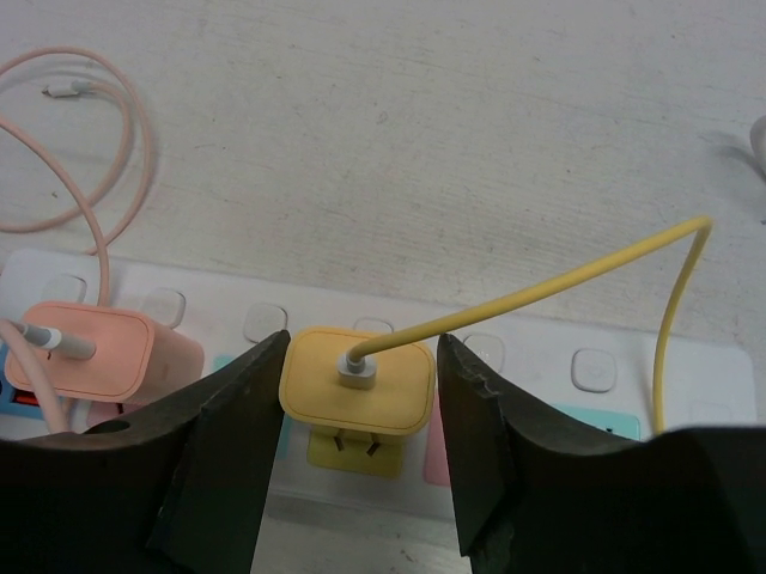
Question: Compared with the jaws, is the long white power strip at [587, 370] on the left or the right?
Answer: right

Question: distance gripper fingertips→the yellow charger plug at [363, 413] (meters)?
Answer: ~0.027 m

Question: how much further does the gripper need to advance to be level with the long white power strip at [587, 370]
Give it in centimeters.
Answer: ~0.6 cm

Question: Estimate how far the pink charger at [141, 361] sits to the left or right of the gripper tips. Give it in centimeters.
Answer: 6.4 cm to the left

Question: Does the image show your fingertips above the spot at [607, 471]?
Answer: yes

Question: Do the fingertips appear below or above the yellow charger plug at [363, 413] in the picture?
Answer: above

